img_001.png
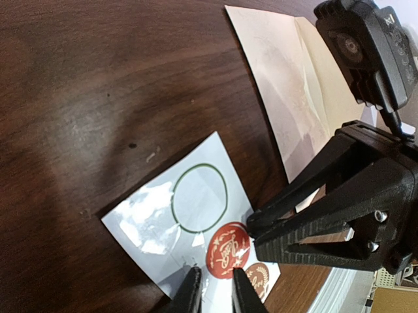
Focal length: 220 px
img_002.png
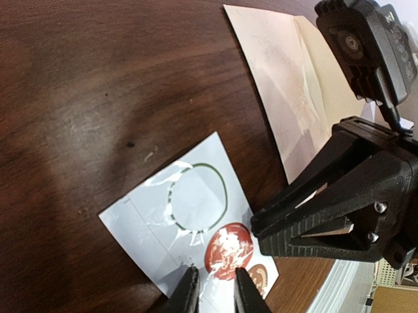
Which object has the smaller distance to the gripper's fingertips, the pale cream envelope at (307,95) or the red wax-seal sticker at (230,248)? the red wax-seal sticker
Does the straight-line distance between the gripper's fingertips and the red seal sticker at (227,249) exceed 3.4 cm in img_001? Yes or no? no
